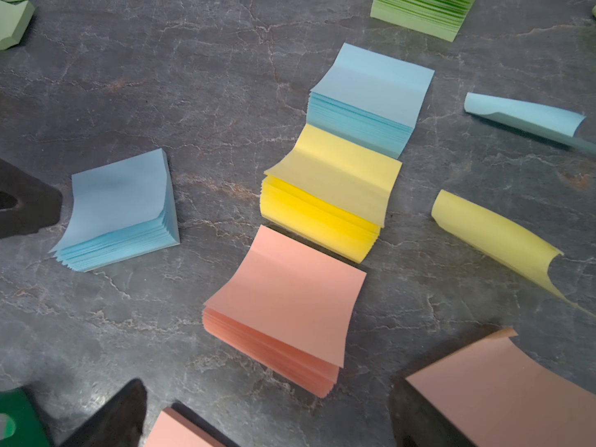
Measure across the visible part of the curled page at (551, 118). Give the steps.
True size ≈ 2.4 cm
Edge pixels: (545, 137), (555, 107)
Size in pixels = √((555 − 545)² + (137 − 107)²) = 32 px
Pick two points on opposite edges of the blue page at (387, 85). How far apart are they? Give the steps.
True size ≈ 7.5 cm
Edge pixels: (332, 66), (423, 99)
Size in pixels = √((423 − 332)² + (99 − 66)²) = 97 px
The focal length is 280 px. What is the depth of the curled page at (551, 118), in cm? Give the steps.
Depth = focal length × true size / size in pixels = 280 × 2.4 / 32 = 21.0 cm
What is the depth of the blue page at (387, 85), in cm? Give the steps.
Depth = focal length × true size / size in pixels = 280 × 7.5 / 97 = 21.6 cm
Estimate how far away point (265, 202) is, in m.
0.186
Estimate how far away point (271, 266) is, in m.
0.184
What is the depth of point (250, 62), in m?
0.255
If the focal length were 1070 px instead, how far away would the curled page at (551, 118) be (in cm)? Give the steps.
Depth = focal length × true size / size in pixels = 1070 × 2.4 / 32 = 80.2 cm
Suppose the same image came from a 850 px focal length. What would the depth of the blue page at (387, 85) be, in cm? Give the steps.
Depth = focal length × true size / size in pixels = 850 × 7.5 / 97 = 65.7 cm
